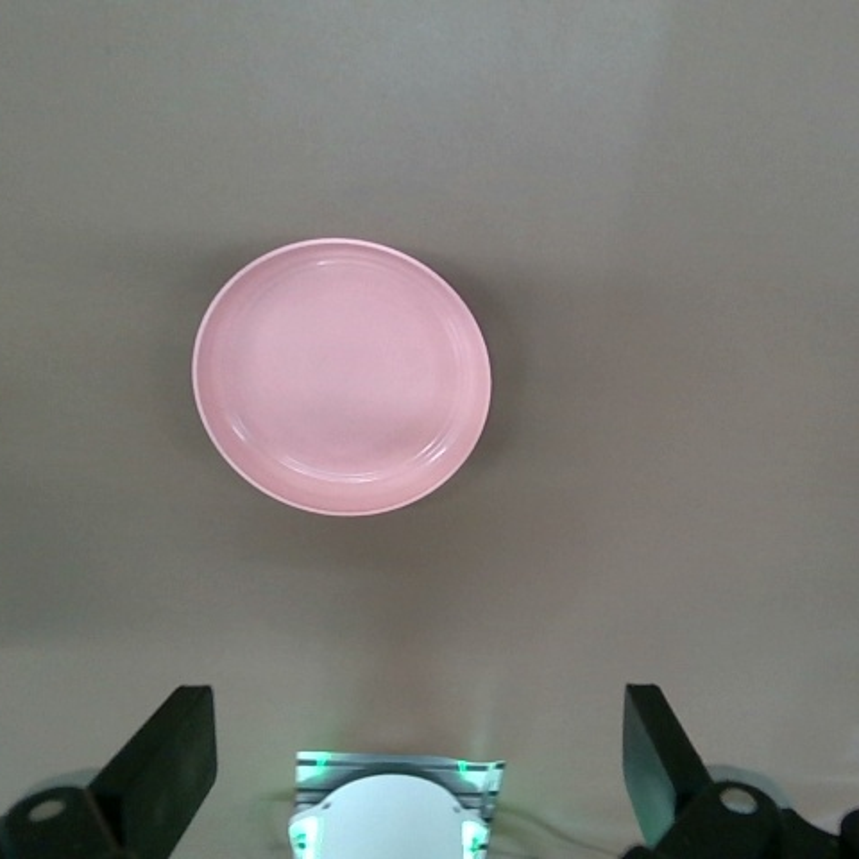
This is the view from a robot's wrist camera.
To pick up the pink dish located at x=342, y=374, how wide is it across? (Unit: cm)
19.6 centimetres
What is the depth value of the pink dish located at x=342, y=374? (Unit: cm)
48.3 centimetres
